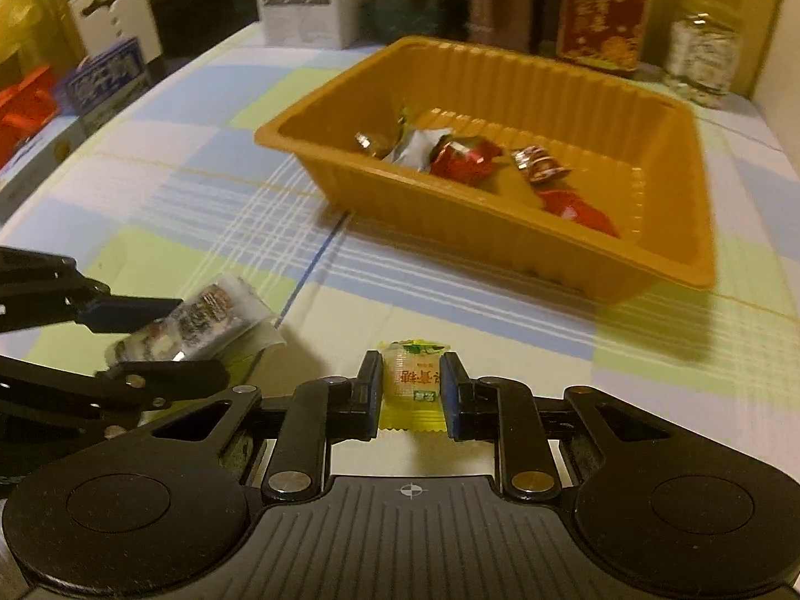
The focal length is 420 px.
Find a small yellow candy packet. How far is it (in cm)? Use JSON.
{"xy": [412, 381], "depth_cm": 12.6}
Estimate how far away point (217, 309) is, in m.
0.166
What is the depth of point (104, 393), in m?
0.102
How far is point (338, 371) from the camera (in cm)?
20.1
